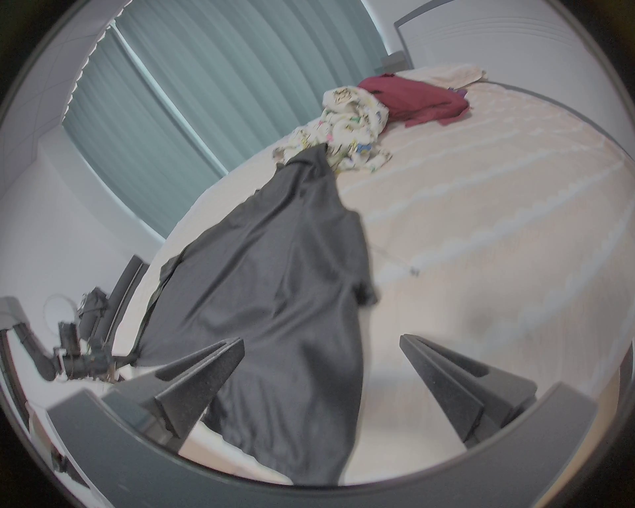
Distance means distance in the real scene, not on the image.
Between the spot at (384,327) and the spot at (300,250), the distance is 0.119 metres.
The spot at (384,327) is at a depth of 0.113 metres.
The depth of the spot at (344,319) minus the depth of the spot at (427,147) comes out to -0.101 metres.
